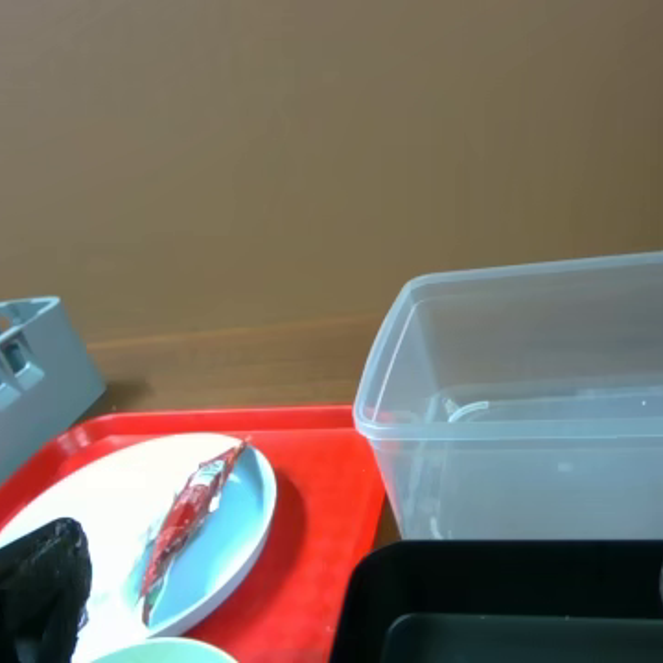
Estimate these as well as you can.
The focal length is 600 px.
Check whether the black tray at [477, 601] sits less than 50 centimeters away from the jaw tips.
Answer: Yes
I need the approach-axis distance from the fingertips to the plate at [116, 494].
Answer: About 26.4 centimeters
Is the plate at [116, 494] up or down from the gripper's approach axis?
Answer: Down
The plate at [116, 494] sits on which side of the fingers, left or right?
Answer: Left
